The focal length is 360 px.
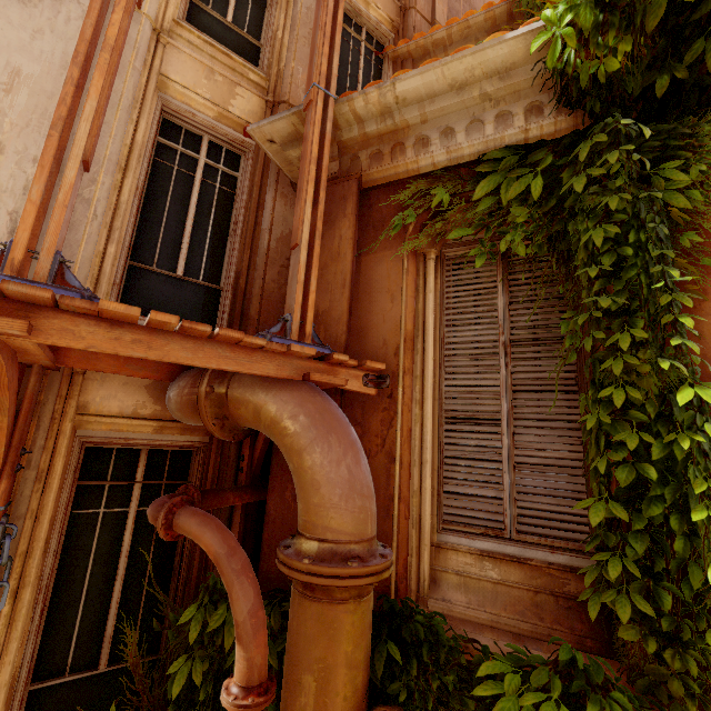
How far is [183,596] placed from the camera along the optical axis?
3.52 m

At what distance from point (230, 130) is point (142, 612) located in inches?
218

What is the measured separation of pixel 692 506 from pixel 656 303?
126 centimetres

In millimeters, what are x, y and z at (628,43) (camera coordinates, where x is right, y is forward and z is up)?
(1912, 2492, 2185)

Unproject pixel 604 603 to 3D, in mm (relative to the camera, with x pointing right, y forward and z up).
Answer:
(1679, 2393, -1671)

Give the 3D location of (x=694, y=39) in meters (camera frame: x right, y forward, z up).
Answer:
(2.30, 2.41, 2.14)

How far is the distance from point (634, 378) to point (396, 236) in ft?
7.51

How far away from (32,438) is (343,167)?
12.4 ft

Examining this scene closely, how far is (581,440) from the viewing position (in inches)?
107

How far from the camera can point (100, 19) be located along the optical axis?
7.55 ft

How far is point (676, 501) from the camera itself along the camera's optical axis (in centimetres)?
208

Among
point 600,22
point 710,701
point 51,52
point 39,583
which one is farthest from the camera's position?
point 51,52

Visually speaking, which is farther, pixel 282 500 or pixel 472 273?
pixel 472 273

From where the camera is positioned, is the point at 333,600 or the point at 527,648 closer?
the point at 333,600

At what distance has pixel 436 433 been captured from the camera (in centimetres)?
316

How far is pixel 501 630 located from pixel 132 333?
316 cm

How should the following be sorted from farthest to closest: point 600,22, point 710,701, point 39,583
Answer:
1. point 39,583
2. point 600,22
3. point 710,701

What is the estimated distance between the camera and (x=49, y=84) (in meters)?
3.20

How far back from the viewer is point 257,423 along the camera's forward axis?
2.59 metres

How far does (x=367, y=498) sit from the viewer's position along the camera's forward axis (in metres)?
2.24

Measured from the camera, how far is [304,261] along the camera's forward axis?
2.81 m

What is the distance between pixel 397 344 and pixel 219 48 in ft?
15.3

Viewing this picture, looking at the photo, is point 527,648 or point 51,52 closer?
point 527,648
